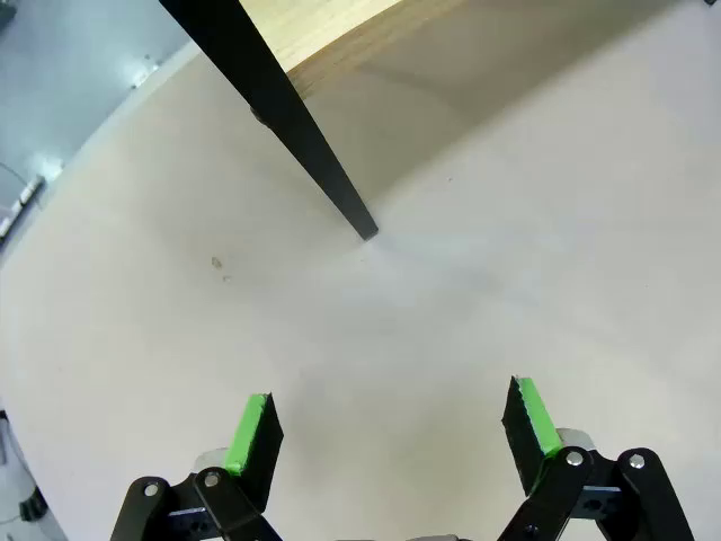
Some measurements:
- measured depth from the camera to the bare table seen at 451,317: 23.3 centimeters.
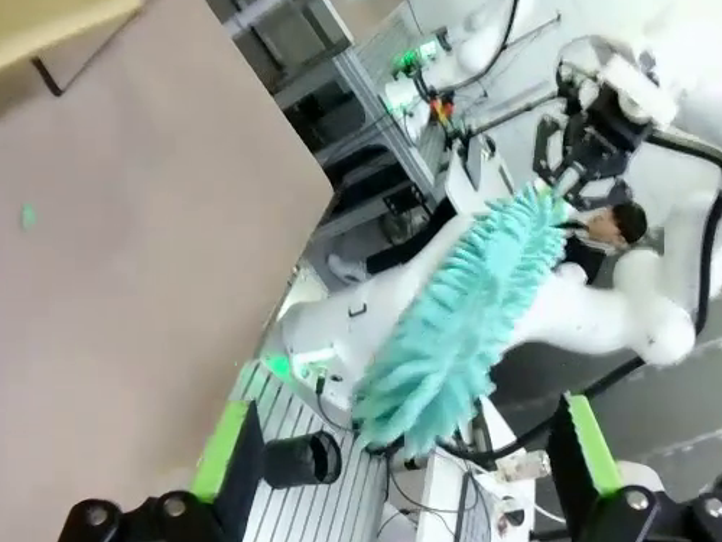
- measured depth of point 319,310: 87.8 centimeters.
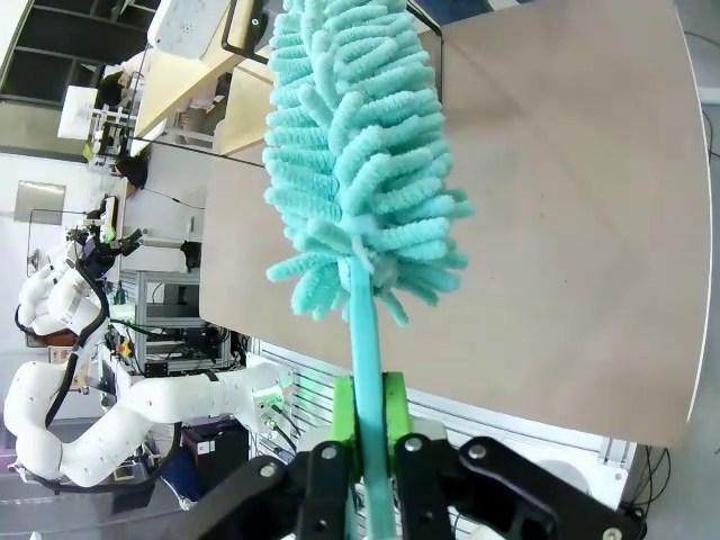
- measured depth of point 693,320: 34.0 centimeters.
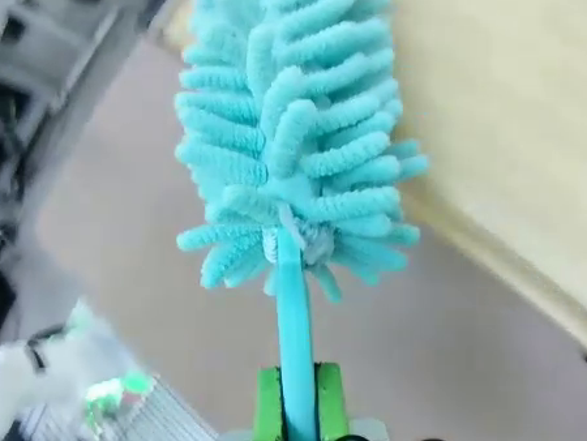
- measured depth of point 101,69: 215.6 centimeters.
